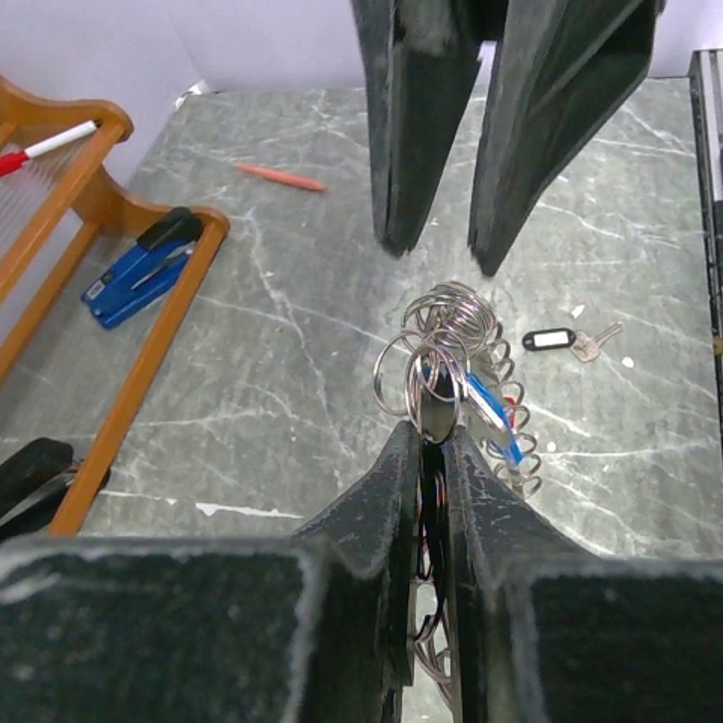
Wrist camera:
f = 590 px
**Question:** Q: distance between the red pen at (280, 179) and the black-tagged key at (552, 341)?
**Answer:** 40.7 cm.

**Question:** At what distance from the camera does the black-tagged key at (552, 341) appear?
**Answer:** 54.2 cm.

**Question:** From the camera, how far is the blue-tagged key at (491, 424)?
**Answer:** 14.8 cm.

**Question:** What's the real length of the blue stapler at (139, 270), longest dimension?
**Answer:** 15.3 cm.

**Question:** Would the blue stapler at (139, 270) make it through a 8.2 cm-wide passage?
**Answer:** Yep.

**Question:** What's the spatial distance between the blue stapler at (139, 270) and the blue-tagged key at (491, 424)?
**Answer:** 58.9 cm.

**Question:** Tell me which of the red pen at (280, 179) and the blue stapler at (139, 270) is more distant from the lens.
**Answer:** The red pen.

